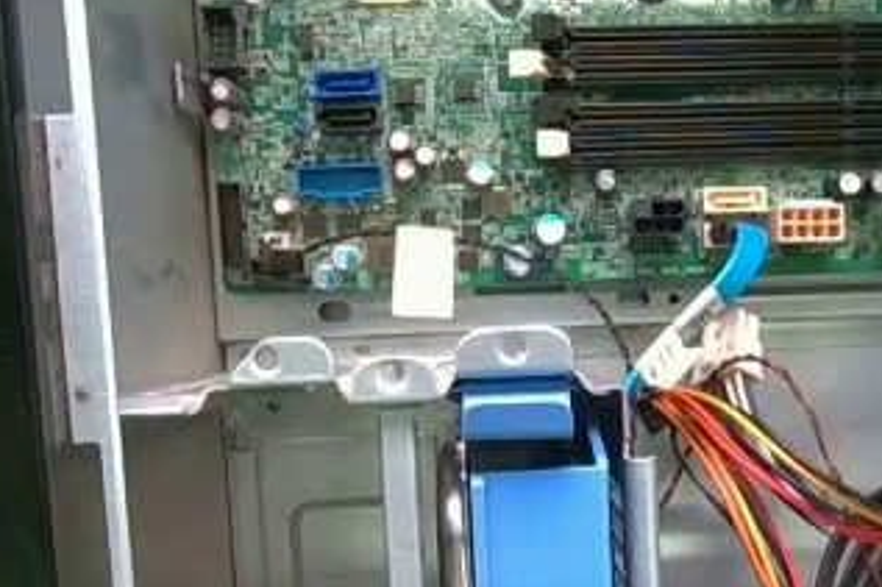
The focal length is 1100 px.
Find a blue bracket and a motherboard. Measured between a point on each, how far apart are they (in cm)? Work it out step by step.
Blue bracket: at (541, 510), depth ≈ 17.0 cm
Motherboard: at (577, 9), depth ≈ 30.0 cm
Offset in the image plane ≈ 12.7 cm
Depth offset = 30.0 - 17.0 = 13.0 cm
Total distance = sqrt(offset in the image plane^2 + depth offset^2) = sqrt(12.7^2 + 13.0^2) = 18.2 cm
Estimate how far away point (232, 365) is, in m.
0.31
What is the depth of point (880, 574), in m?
0.28
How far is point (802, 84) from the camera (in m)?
0.30
